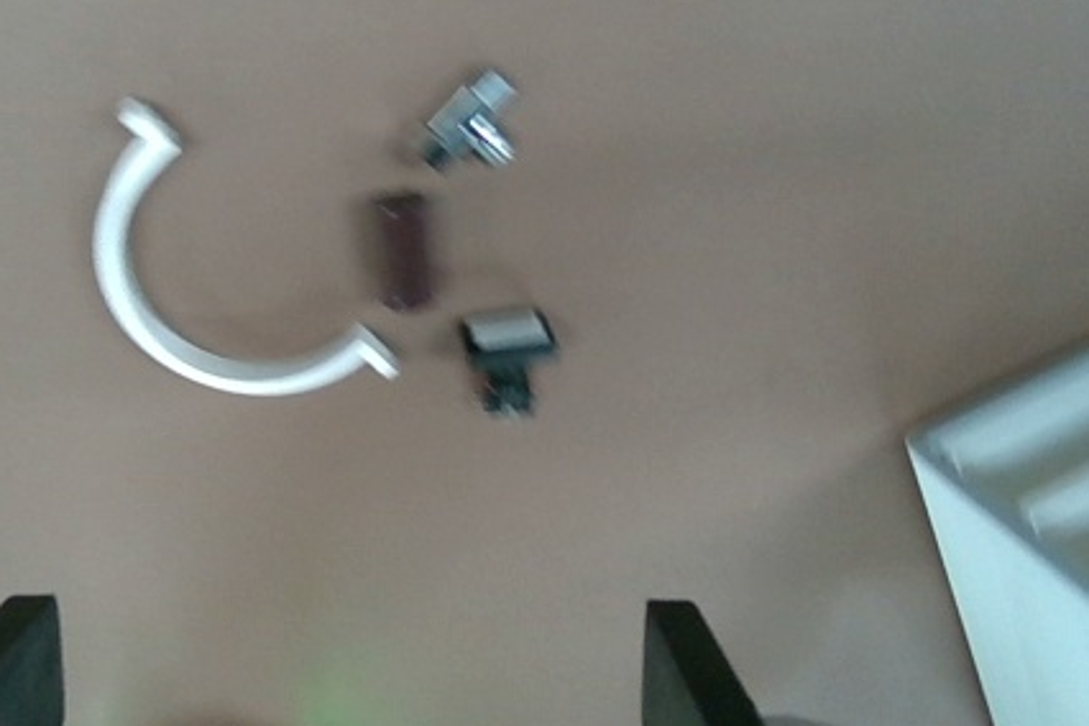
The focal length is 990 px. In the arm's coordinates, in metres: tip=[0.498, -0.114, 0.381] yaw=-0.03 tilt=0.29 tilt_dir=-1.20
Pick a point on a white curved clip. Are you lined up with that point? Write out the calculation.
White curved clip: pixel (154, 149)
Spot straight below the gripper: (308, 147)
Offset right in the picture ≈ -0.077 m
Offset up in the picture ≈ 0.005 m
Picture right, in the arm's axes = (cos(yaw), sin(yaw)) = (cos(-0.03), sin(-0.03)) = (1.000, -0.030)
Picture up, in the arm's axes = (-sin(yaw), cos(yaw)) = (0.030, 1.000)
Move = offset right × picture right + offset up × picture up = -0.077 × (1.000, -0.030) + 0.005 × (0.030, 1.000) = (-0.077, 0.007) m
New position = tip + move = (0.498, -0.114) + (-0.077, 0.007) = (0.421, -0.107) m
Length of the move = √((-0.077)² + 0.007²) = 0.077 m
Lined up (within 0.02 m)? 0.077 ≥ 0.02, so no
